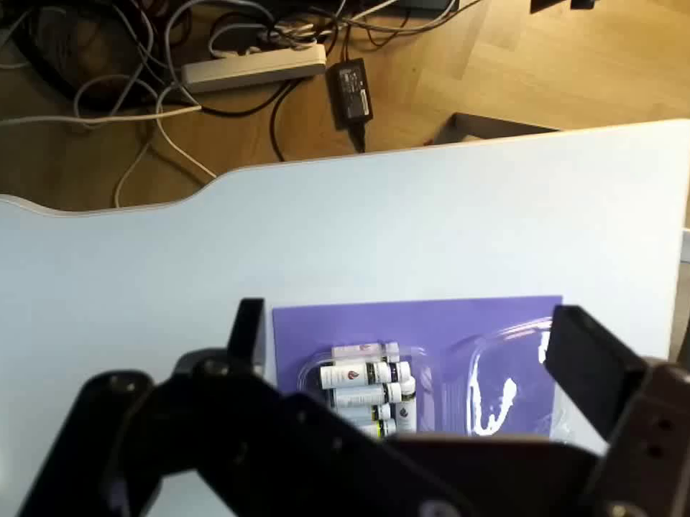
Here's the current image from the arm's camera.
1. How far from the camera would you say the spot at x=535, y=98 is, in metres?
~1.278 m.
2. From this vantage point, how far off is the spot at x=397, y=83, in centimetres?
~124.5 cm.
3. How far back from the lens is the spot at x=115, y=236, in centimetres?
~55.5 cm.
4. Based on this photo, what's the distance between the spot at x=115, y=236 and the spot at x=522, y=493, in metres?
~0.549 m.
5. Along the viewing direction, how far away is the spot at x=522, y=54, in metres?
~1.250 m.
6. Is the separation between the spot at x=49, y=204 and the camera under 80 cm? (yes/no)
No.
